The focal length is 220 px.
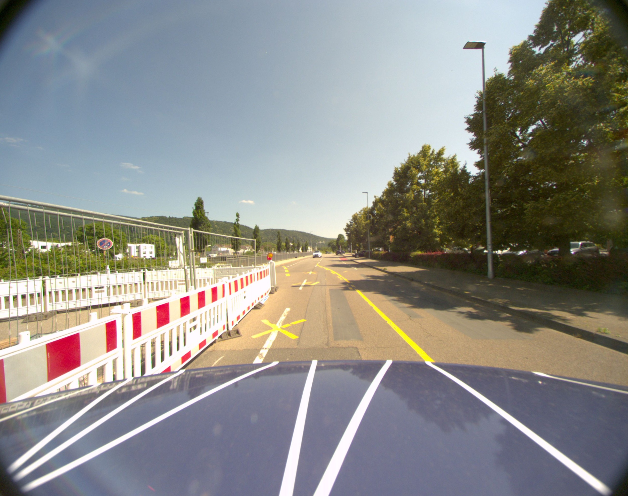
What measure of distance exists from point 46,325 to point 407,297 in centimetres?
1051

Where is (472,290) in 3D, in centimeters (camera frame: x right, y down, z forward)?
(586, 149, 822)

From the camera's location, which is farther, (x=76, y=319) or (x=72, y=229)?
(x=76, y=319)

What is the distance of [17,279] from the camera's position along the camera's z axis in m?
8.88

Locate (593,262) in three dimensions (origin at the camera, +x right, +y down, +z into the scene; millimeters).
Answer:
(7709, 337, 6099)

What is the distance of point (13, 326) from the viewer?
577cm

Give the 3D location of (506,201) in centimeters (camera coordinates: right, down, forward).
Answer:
(868, -221, 1003)

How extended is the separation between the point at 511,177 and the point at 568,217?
265 cm

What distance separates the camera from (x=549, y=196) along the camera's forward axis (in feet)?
29.8

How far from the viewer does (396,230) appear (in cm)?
2358

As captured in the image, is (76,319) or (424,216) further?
(424,216)

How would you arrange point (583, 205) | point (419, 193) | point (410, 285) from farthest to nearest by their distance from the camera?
point (419, 193), point (410, 285), point (583, 205)

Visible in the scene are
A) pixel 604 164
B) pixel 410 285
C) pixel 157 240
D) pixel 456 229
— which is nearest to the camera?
pixel 157 240

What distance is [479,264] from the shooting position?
1032 centimetres

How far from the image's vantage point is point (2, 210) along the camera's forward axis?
58.8m

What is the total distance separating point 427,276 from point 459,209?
3.79 meters

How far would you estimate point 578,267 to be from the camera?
6478 mm

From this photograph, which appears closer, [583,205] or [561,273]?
[583,205]

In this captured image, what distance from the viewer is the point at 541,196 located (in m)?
9.27

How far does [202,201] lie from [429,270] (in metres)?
17.7

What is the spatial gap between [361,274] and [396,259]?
8356 mm

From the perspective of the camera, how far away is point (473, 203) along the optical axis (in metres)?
10.3

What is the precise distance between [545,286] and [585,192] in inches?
123
